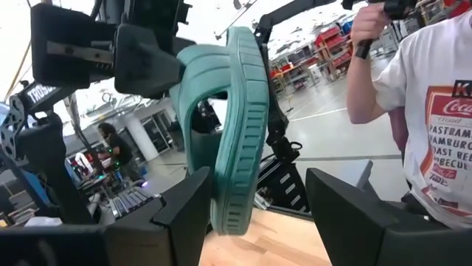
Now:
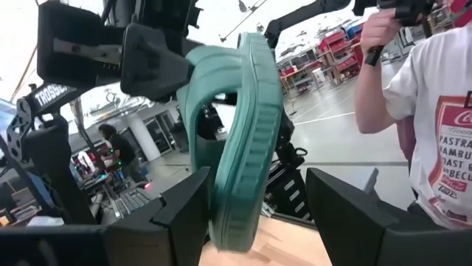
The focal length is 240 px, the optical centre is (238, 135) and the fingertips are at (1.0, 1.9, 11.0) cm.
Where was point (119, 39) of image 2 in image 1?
[110, 36]
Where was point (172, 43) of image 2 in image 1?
[163, 42]
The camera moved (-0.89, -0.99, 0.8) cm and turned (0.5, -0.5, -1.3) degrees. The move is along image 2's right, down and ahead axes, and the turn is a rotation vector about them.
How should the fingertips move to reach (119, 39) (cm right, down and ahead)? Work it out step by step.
Same point in image 1: (110, 36)
Lens distortion: small
Corrected for the turn = (110, 36) rotated by (-0.5, 0.5, 1.3) degrees = (115, 36)
Disparity in x = 115 − 119 = -4 px, too small to triangulate
Depth by eye ≈ 20.6 cm
Right of the camera ≈ -10.4 cm
Down from the camera ≈ -8.3 cm
From the fingertips = (right, down, depth) − fingertips = (-10.4, -8.3, 20.6) − (1.0, 1.9, 11.0) = (-11.4, -10.2, 9.6) cm
Would the fingertips close on that exact spot? no
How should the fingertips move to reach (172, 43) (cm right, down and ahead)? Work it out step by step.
Same point in image 1: (163, 42)
Lens distortion: small
Corrected for the turn = (163, 42) rotated by (-0.5, 0.5, 1.3) degrees = (168, 43)
Disparity in x = 168 − 172 = -4 px, too small to triangulate
Depth by eye ≈ 24.0 cm
Right of the camera = (x − centre x) × depth ÷ focal length = (172 − 238) × 24.0 ÷ 240 = -6.6 cm
Down from the camera = (y − centre y) × depth ÷ focal length = (43 − 135) × 24.0 ÷ 240 = -9.2 cm
From the fingertips = (right, down, depth) − fingertips = (-6.6, -9.2, 24.0) − (1.0, 1.9, 11.0) = (-7.6, -11.1, 13.0) cm
Would the fingertips close on that exact spot? no
